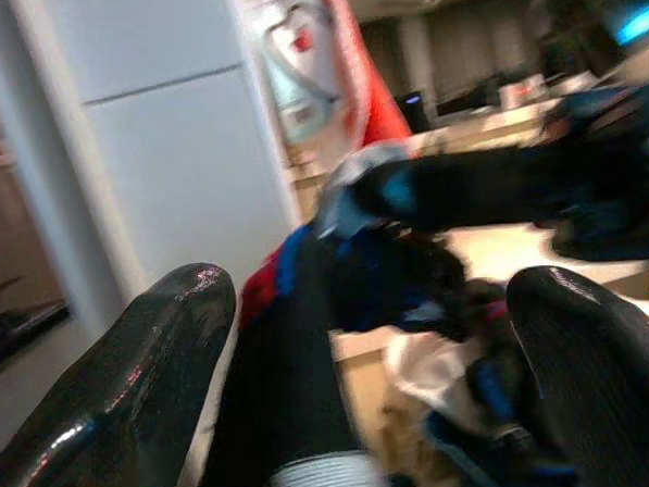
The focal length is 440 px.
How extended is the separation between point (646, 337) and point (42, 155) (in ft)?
1.180

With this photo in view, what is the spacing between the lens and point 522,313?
9.6 centimetres

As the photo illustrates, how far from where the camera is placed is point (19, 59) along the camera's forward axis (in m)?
0.312

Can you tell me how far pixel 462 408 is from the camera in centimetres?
32.6

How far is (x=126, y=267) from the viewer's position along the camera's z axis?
33.0 cm

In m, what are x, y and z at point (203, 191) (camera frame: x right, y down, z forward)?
(-0.091, -0.039, 0.338)

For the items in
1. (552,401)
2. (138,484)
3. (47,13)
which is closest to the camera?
(138,484)

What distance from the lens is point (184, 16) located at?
332mm

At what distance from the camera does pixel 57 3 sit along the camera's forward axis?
32.2 centimetres

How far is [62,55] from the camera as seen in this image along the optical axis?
325 mm

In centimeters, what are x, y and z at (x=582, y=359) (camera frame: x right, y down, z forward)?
(4.4, 2.0, 7.5)

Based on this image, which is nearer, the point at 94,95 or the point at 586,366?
the point at 586,366

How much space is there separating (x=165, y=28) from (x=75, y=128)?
0.099 meters

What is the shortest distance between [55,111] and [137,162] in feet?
0.210

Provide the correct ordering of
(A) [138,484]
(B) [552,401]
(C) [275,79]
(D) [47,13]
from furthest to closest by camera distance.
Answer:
(C) [275,79], (D) [47,13], (B) [552,401], (A) [138,484]

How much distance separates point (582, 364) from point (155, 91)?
1.104 ft

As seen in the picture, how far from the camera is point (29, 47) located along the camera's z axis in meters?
0.316

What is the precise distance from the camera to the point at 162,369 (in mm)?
67

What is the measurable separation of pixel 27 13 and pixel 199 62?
0.117 m

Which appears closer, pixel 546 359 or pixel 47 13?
pixel 546 359

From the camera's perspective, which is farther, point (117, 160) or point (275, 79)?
point (275, 79)

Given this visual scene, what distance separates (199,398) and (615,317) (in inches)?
2.88

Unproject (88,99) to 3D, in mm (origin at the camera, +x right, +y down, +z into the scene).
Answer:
(-174, -106, 330)
